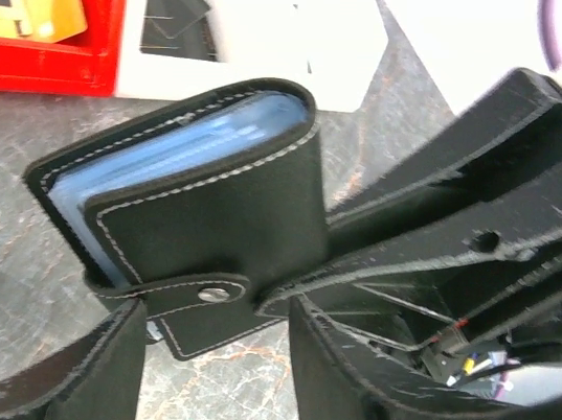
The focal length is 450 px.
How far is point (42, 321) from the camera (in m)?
0.265
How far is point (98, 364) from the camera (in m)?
0.090
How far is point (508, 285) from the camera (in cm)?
16.4
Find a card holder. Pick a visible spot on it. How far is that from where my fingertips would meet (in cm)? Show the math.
Where the fingertips would meet: pixel (215, 308), depth ≈ 14.9 cm
Card holder: pixel (210, 199), depth ≈ 11.5 cm
Forward = object depth - fingertip depth = 11.5 - 14.9 = -3.4 cm
Right of the fingertips ≈ -0.1 cm
Down from the fingertips ≈ -3.2 cm
Total distance = √(forward² + right² + down²) = √((-3.4)² + (-0.1)² + (-3.2)²) = 4.7 cm
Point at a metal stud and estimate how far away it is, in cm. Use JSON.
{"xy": [215, 295], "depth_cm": 15.0}
